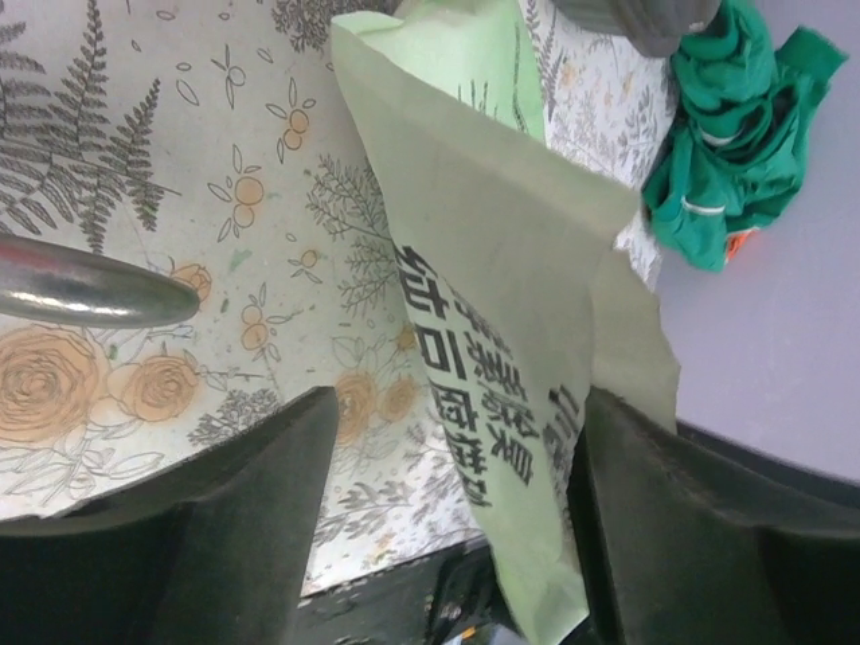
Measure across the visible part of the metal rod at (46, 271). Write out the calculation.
Actual span ≈ 1.9 cm
Edge pixels: (37, 319), (52, 244)
Apparent span = √((52 - 37)² + (319 - 244)²) = 76 px
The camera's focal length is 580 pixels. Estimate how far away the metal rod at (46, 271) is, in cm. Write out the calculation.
Distance = focal length × actual span / apparent span = 580 × 1.9 / 76 = 14.5 cm
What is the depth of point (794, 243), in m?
0.713
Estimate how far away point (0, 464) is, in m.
0.178
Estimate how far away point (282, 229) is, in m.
0.243
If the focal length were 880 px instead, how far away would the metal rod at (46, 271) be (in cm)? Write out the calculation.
Distance = focal length × actual span / apparent span = 880 × 1.9 / 76 = 22.0 cm
